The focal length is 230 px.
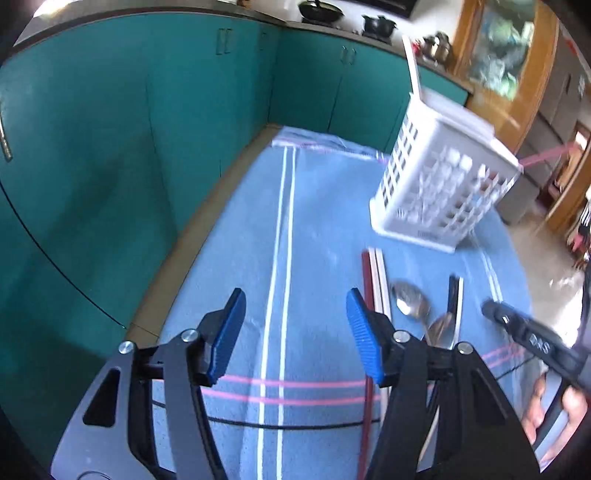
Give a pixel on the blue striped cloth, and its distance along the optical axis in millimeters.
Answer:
(314, 221), 254 millimeters

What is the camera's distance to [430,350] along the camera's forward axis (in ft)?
0.21

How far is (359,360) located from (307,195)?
197 mm

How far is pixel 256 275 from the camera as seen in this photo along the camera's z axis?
19.8 centimetres

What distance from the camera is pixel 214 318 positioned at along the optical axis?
8.3cm

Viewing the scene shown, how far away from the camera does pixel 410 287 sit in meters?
0.21

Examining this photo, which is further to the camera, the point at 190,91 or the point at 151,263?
the point at 151,263

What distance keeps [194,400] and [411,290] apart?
22.1 cm

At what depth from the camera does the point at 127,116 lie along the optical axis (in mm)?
325

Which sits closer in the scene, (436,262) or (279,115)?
(436,262)

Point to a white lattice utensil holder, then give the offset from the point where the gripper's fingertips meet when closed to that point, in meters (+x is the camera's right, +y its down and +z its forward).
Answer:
(439, 184), offset (0.145, -0.085, 0.063)

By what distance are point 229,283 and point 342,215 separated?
153 mm

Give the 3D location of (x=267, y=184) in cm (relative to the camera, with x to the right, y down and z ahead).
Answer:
(-3.7, -6.3, 28.1)

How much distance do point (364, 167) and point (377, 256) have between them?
0.569 ft

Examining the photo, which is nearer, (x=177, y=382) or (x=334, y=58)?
(x=177, y=382)

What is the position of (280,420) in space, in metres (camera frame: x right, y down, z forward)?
(-0.011, 0.132, 0.120)

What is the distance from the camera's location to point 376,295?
200mm

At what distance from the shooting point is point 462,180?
0.18 m

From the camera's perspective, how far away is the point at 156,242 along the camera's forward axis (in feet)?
1.93
